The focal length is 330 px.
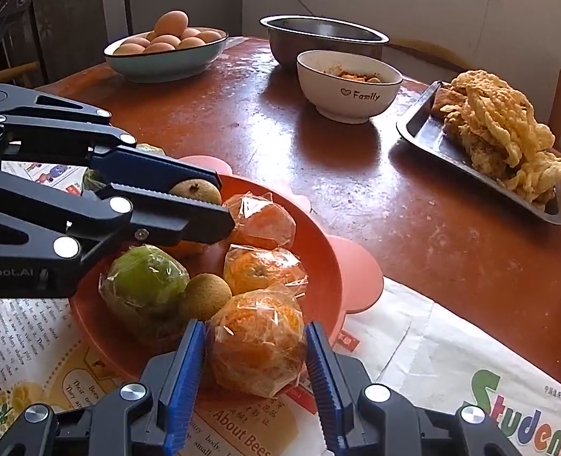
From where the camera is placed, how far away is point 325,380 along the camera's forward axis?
0.085 m

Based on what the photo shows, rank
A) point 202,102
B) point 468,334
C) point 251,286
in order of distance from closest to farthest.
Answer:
point 251,286, point 468,334, point 202,102

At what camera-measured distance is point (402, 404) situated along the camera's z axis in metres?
0.071

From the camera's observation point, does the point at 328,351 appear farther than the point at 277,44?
No

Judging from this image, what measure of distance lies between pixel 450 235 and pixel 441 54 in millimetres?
991

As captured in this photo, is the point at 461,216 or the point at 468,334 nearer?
the point at 468,334

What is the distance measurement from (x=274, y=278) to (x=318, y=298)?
27 millimetres

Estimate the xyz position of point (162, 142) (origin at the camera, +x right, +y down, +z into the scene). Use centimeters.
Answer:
(-11.0, -8.2, 28.8)

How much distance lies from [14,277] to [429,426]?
0.116m

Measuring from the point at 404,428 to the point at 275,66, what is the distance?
0.499 metres

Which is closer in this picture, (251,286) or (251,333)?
(251,333)

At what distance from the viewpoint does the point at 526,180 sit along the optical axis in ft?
0.820

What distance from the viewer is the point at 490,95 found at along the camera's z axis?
27.3 cm

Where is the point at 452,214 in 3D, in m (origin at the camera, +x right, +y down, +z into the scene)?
(0.144, -0.013, 0.248)

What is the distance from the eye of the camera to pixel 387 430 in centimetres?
6.2

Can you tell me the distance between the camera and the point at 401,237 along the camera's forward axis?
22.3 cm

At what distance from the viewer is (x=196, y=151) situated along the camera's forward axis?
0.279m

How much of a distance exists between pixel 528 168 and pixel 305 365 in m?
0.303

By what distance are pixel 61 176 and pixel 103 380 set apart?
0.645 ft

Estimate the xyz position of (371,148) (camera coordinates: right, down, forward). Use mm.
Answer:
(89, -78, 307)

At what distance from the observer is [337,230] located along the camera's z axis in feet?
0.733

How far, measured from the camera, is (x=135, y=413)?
0.216 feet

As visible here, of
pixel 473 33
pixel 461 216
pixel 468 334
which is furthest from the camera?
pixel 473 33
